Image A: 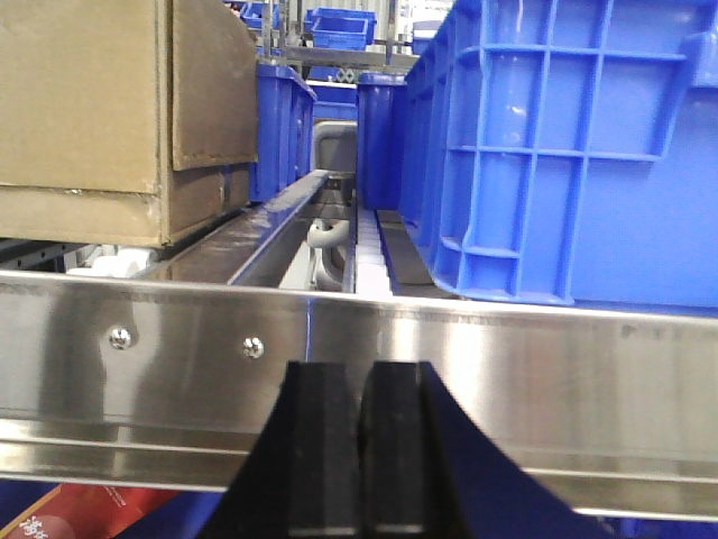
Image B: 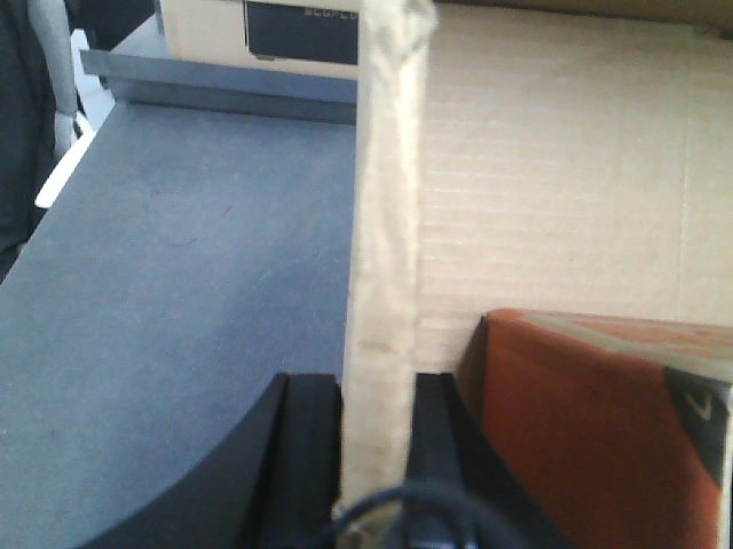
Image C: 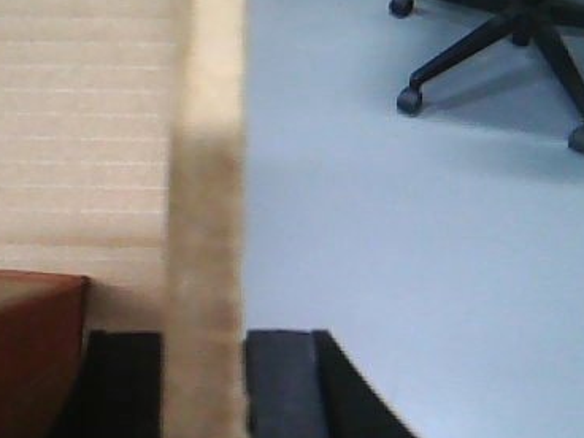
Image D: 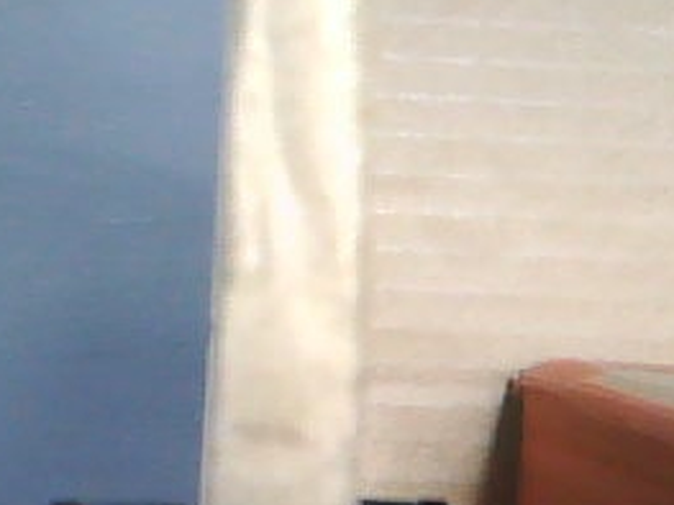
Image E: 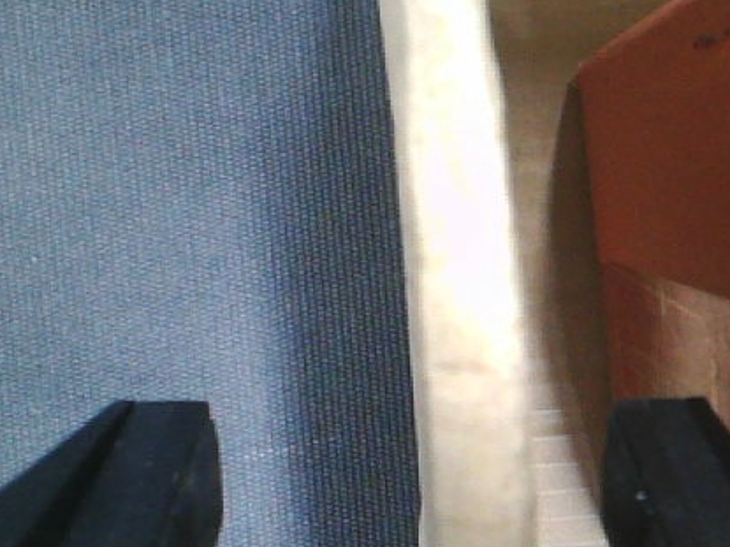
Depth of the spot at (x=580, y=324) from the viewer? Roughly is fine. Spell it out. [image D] Twenty-seven centimetres
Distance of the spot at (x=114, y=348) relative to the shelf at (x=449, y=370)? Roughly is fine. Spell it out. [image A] Fourteen centimetres
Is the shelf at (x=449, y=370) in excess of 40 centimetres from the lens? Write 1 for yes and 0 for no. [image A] 0
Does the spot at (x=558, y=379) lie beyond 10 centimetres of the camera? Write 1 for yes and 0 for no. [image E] 1
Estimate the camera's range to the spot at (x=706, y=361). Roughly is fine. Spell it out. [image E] Fifteen centimetres
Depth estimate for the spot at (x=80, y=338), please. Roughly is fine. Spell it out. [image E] Twenty-six centimetres
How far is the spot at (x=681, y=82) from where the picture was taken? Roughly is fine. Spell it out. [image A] Twenty-eight centimetres
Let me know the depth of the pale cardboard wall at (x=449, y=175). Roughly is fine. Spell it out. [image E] Eight centimetres
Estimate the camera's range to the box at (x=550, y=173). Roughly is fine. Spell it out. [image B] Twenty-six centimetres
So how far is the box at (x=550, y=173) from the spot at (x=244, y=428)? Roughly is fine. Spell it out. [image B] Twenty-one centimetres
